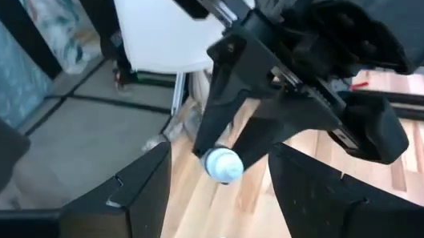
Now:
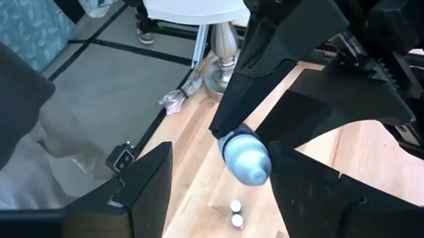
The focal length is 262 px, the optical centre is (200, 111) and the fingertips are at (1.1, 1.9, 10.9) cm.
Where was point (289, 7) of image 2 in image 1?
[238, 53]
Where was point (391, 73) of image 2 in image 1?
[321, 93]
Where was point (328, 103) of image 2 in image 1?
[279, 120]
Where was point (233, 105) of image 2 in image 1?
[209, 128]
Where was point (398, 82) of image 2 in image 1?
[328, 99]
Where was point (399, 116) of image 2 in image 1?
[330, 122]
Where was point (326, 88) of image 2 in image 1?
[276, 109]
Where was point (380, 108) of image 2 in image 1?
[315, 118]
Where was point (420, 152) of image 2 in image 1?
[360, 153]
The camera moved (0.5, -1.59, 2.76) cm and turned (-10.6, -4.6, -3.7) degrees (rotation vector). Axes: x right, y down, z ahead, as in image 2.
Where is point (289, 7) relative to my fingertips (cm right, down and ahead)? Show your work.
Match in image 1: (238, 53)
Lens distortion: too large to triangulate
Depth by eye ≈ 10.2 cm
Right of the camera = (x - centre x) · depth / focal length = (289 - 200) · 10.2 / 262 = 3.5 cm
Down from the camera = (y - centre y) · depth / focal length = (7 - 111) · 10.2 / 262 = -4.0 cm
From the fingertips = (right, down, depth) - fingertips = (3.5, -4.0, 10.2) - (1.1, 1.9, 10.9) = (2.4, -5.9, -0.7) cm
Between the fingers? no
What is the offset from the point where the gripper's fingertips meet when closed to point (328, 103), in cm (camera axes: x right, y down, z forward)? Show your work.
Match in image 1: (279, 120)
Lens distortion: small
Corrected for the turn = (279, 120) rotated by (10.6, 4.6, 3.7) degrees = (304, 77)
Shift in y = 77 - 103 = -26 px
Pixels from centre = 77 - 111 = -34 px
Depth = (focal length · move down - pixels from centre · move ahead) / shift = (262 · (-1.59) - (-34) · 2.76) / (-26) = (-416.58 - (-93.84)) / (-26) = -322.74 / (-26) = 12.4 cm
Right of the camera = (x - centre x) · depth / focal length = (328 - 200) · 12.4 / 262 = 6.1 cm
Down from the camera = (y - centre y) · depth / focal length = (103 - 111) · 12.4 / 262 = -0.4 cm
From the fingertips = (right, down, depth) - fingertips = (6.1, -0.4, 12.4) - (1.1, 1.9, 10.9) = (5.0, -2.3, 1.5) cm
Between the fingers? no
